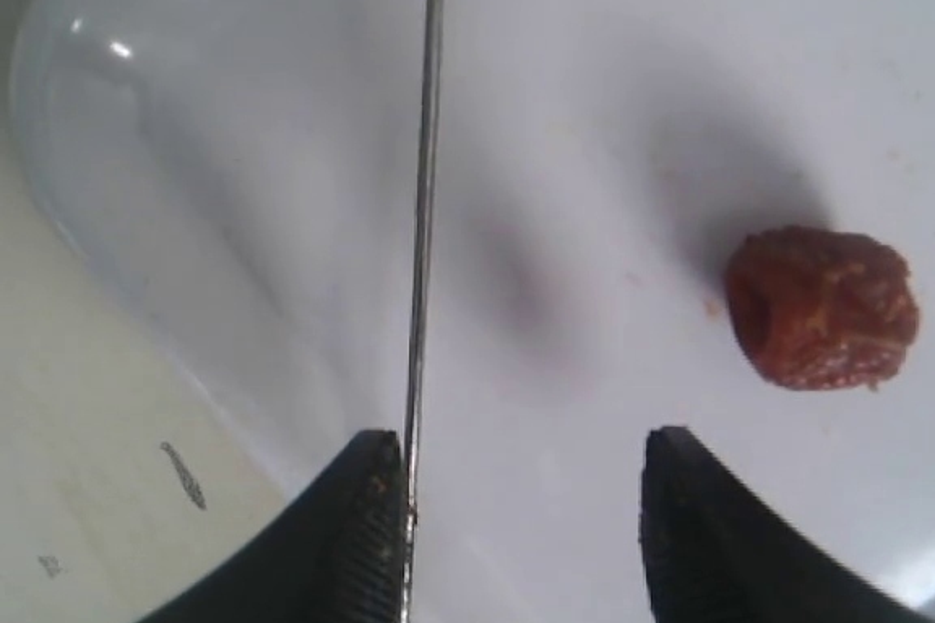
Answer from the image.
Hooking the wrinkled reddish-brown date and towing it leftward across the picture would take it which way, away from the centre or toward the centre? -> toward the centre
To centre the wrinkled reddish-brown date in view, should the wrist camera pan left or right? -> right
